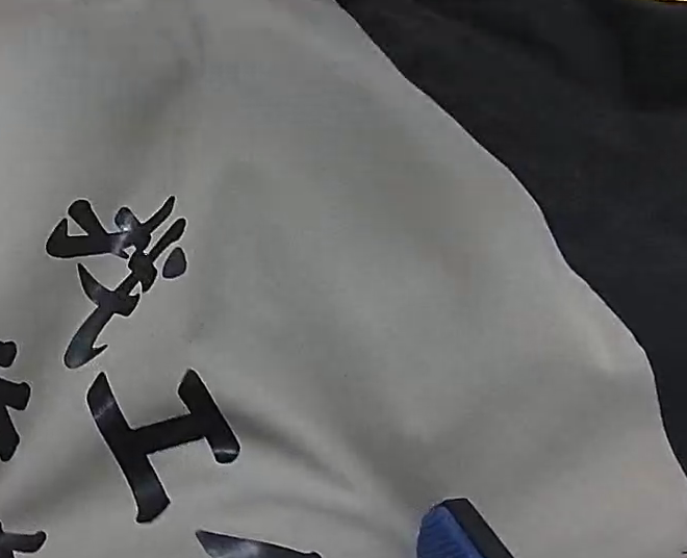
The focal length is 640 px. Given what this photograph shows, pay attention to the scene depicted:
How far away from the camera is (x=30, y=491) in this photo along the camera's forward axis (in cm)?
9.5

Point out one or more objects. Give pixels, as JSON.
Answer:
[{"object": "grey-and-black jacket", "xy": [225, 279]}]

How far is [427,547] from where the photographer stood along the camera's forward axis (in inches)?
4.10

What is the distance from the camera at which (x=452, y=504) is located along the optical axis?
10.4cm

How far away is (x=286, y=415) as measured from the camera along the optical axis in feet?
0.380

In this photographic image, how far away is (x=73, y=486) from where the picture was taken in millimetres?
98

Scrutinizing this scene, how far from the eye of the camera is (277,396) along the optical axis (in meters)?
0.117
